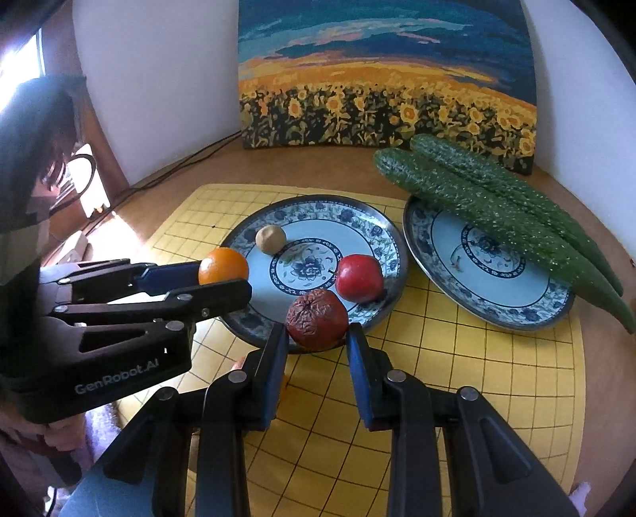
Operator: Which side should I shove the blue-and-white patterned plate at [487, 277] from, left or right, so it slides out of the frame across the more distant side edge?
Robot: right
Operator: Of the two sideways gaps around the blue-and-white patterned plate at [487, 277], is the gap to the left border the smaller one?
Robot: no
